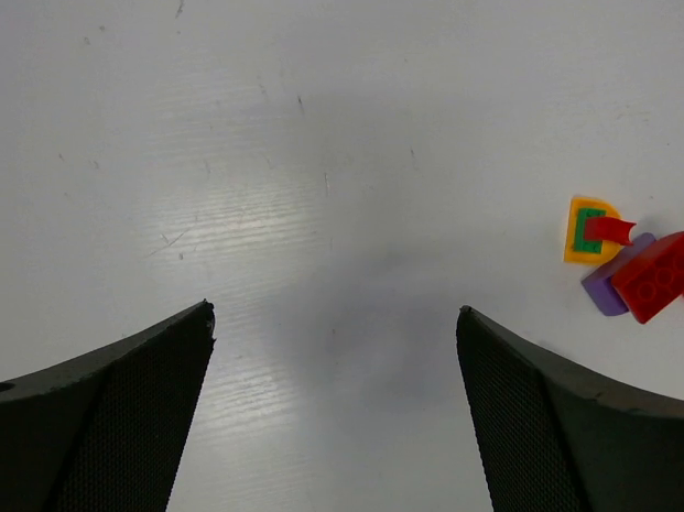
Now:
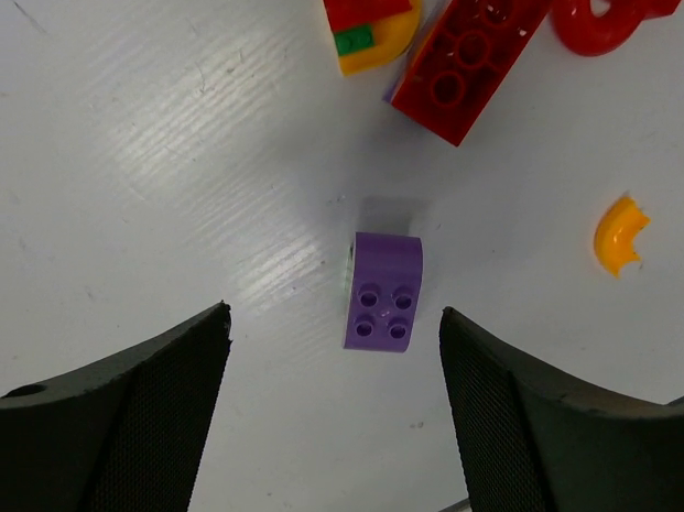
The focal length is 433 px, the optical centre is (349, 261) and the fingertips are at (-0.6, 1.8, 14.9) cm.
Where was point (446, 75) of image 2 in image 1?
[648, 284]
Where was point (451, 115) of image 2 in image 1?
[644, 306]
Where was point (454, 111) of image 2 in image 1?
[646, 304]
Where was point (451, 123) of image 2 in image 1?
[643, 310]
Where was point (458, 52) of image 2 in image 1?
[658, 275]
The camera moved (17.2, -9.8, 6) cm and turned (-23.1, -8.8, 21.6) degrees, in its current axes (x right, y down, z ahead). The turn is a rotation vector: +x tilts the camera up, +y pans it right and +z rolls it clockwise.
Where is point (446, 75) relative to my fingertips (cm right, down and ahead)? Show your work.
Match in image 1: (648, 284)
Lens distortion: small
Without the rotation = (648, 284) rotated by (23.1, 8.8, -21.6) degrees = (754, -68)
Parallax in x = 754 - 446 = 308 px
Pixels from centre = 754 - 349 = 405 px
Depth = (focal length · move right - pixels from centre · move ahead) / parallax = (433 · 17.2 - 405 · 6) / 308 = (7447.6 - 2430) / 308 = 5017.6 / 308 = 16.3 cm
Right of the camera = (x - centre x) · depth / focal length = (446 - 349) · 16.3 / 433 = 3.7 cm
Down from the camera = (y - centre y) · depth / focal length = (75 - 261) · 16.3 / 433 = -7.0 cm
Offset = (right, down, depth) - fingertips = (3.7, -7.0, 16.3) - (-0.6, 1.8, 14.9) = (4.3, -8.8, 1.4) cm
Would the fingertips close on that exact spot? no
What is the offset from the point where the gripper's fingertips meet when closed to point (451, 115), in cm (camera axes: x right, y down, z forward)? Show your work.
Match in image 1: (644, 306)
Lens distortion: small
Without the rotation = (644, 306) rotated by (23.1, 8.8, -21.6) degrees = (750, -34)
Parallax in x = 750 - 451 = 299 px
Pixels from centre = 750 - 349 = 401 px
Depth = (focal length · move right - pixels from centre · move ahead) / parallax = (433 · 17.2 - 401 · 6) / 299 = (7447.6 - 2406) / 299 = 5041.6 / 299 = 16.9 cm
Right of the camera = (x - centre x) · depth / focal length = (451 - 349) · 16.9 / 433 = 4.0 cm
Down from the camera = (y - centre y) · depth / focal length = (115 - 261) · 16.9 / 433 = -5.7 cm
Offset = (right, down, depth) - fingertips = (4.0, -5.7, 16.9) - (-0.6, 1.8, 14.9) = (4.6, -7.5, 2.0) cm
Would the fingertips close on that exact spot? no
